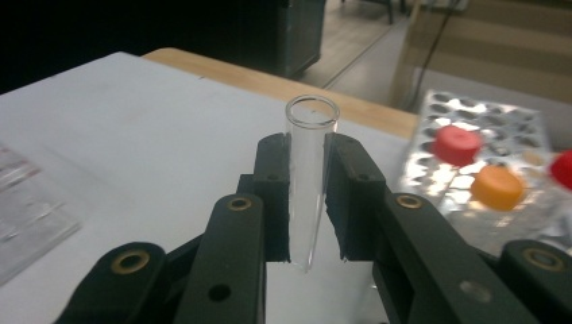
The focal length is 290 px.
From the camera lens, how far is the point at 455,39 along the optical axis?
1.233 m

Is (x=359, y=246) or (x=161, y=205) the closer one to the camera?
(x=359, y=246)

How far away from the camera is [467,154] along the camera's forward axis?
0.449ft

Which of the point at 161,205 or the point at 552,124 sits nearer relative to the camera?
the point at 161,205

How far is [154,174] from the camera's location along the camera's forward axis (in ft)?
1.004

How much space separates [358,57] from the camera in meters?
2.357

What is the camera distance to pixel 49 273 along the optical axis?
0.730 ft

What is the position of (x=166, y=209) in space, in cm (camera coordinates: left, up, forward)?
(11.1, -4.5, 27.2)

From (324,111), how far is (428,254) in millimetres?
52

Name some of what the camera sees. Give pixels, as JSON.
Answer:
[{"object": "clear uncapped tube", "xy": [312, 122]}]

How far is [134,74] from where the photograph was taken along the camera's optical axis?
0.477 meters

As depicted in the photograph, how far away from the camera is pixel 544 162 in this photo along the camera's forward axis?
0.224 meters

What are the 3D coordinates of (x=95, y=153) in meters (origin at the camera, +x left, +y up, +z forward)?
(0.215, 0.010, 0.328)

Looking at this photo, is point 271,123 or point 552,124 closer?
point 271,123

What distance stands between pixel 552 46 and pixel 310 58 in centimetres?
123.1

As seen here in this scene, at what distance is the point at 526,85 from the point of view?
1.202 meters

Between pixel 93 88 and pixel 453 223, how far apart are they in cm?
49.6

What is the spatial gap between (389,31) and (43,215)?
322.4 cm
